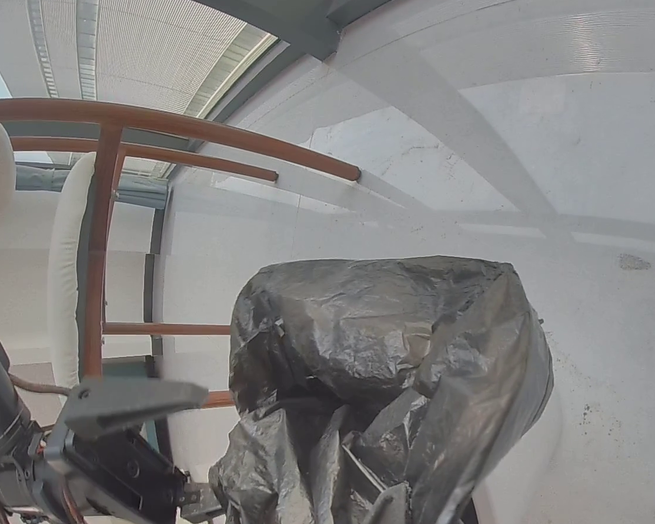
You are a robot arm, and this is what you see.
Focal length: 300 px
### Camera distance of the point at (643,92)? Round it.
0.20 m

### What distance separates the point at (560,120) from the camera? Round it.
0.28 m

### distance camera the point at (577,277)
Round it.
0.24 m

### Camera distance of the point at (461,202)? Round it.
0.38 m

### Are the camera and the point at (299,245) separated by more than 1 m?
No

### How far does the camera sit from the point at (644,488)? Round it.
0.13 m

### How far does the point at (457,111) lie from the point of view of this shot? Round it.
0.40 m

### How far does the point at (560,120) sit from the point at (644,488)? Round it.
0.42 m

